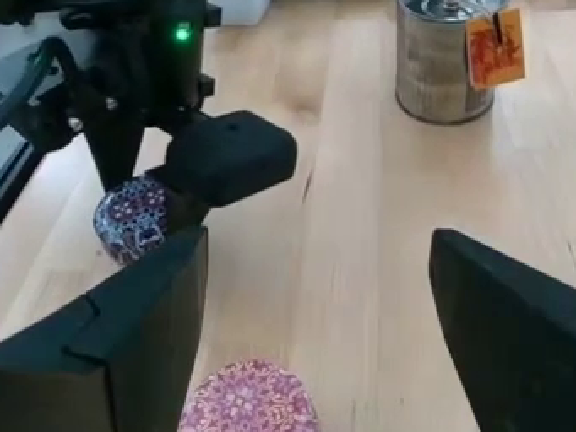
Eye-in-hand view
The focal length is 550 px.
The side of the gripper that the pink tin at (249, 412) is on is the left.
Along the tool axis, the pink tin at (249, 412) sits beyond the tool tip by 9.2 cm.
